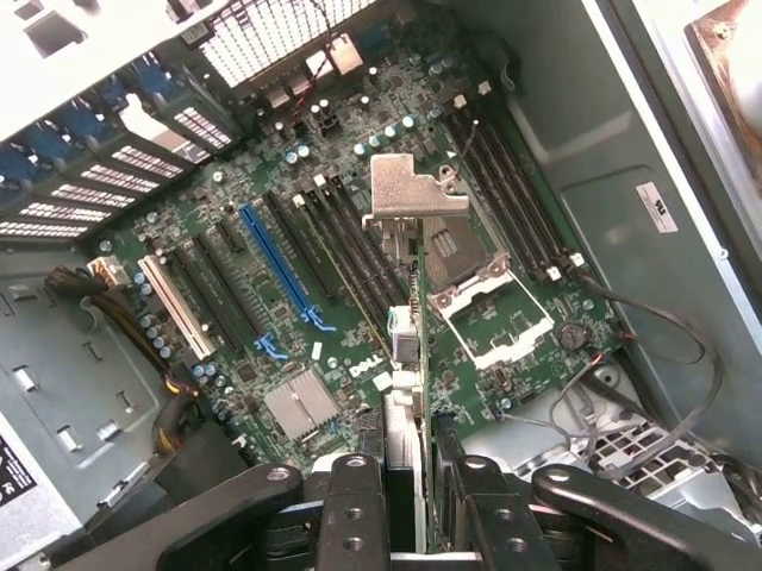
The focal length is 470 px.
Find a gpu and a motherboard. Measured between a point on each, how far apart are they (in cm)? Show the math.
Gpu: at (412, 196), depth: about 13.4 cm
Motherboard: at (297, 405), depth: about 36.0 cm
Gap in the image plane: about 13.5 cm
Depth gap = 36.0 - 13.4 = 22.6 cm
Straight-line distance = sqrt(gap in the image plane^2 + depth gap^2) = sqrt(13.5^2 + 22.6^2) = 26.3 cm
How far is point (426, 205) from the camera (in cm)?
13.4
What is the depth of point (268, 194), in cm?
34.5
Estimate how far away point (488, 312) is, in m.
0.37
